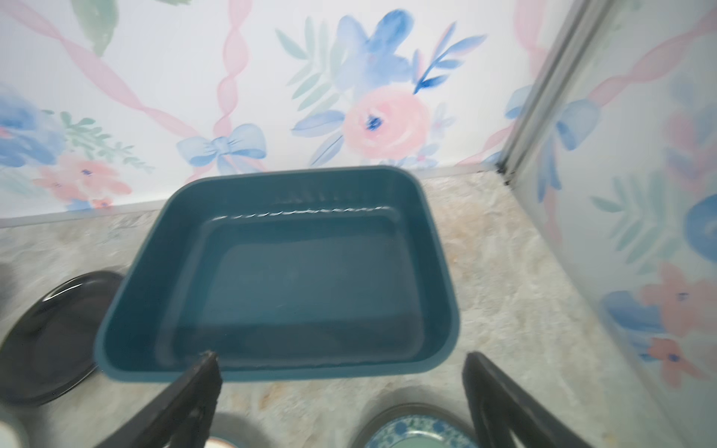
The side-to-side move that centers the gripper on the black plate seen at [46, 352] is 37 cm to the left.
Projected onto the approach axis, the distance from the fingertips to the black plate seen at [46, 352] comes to 14 cm.
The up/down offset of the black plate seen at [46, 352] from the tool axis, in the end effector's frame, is 18 cm down.
